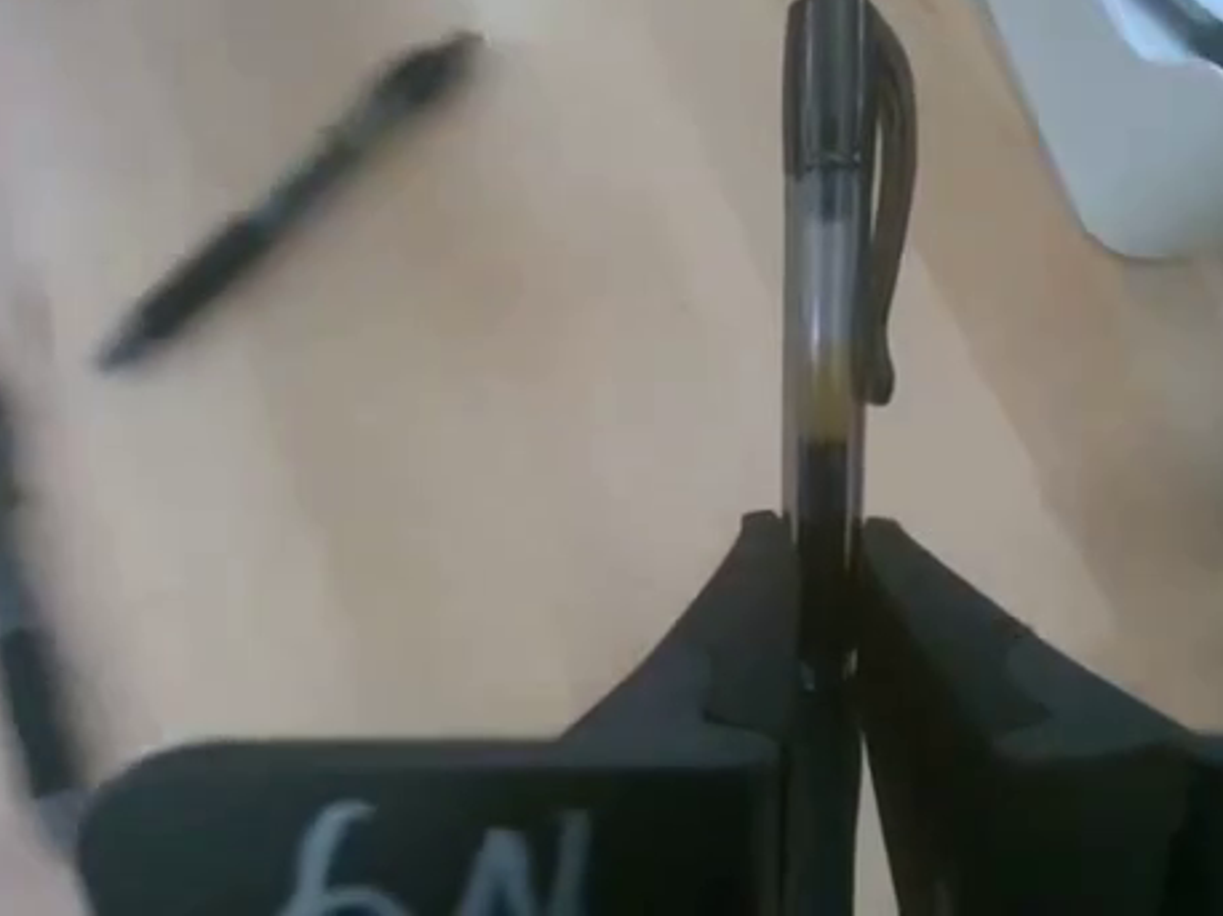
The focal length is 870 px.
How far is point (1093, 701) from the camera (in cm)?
6.5
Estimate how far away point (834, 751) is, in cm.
9.5
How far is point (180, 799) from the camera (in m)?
0.035
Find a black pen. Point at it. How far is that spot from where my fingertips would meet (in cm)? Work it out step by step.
Where the fingertips would meet: pixel (823, 580), depth ≈ 10.9 cm
Black pen: pixel (428, 70), depth ≈ 25.5 cm
Ahead = object depth - fingertip depth = 25.5 - 10.9 = 14.6 cm
Right of the fingertips ≈ -10.2 cm
Down from the fingertips ≈ -12.5 cm
Distance = √(ahead² + right² + down²) = √(14.6² + (-10.2)² + (-12.5)²) = 21.8 cm
